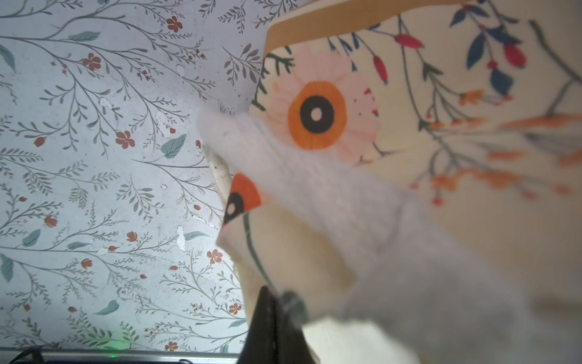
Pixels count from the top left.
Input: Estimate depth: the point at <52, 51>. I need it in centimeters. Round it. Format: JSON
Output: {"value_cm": 20}
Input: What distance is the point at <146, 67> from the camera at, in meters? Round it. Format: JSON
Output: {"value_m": 0.22}
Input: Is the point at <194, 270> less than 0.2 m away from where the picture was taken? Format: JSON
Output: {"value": false}
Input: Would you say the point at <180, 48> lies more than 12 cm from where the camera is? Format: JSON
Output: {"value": true}
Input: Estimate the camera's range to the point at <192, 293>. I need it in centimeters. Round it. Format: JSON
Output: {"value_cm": 26}
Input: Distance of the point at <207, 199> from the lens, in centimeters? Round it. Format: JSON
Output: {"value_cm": 25}
